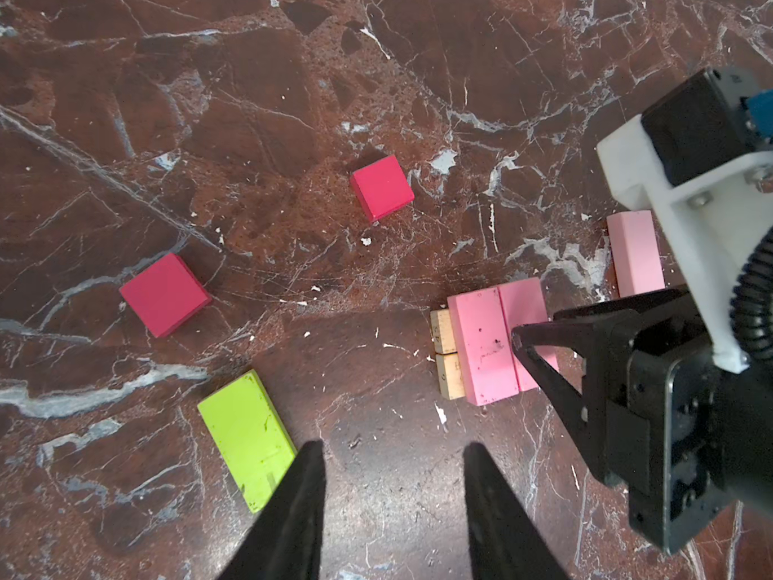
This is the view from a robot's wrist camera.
> Say left or right: where is the red cube near (166,295) relative to the gripper in the picture?
left
> The lime-green bar near (238,412) is the destination. Which way should the pink bar near (636,257) be pushed: left or right?
left
> In this photo, which way must the lime-green bar near (238,412) travel vertically to reach the red cube near (166,295): up or down?
up
